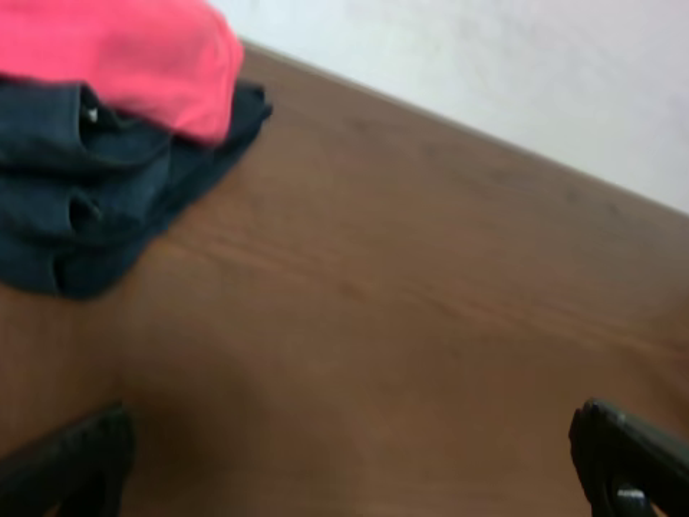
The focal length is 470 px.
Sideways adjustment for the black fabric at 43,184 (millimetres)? About 151 mm left, I think.
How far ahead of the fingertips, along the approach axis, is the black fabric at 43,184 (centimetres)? 14.6 cm ahead.
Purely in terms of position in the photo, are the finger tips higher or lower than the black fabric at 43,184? In the photo, the finger tips appear lower than the black fabric at 43,184.
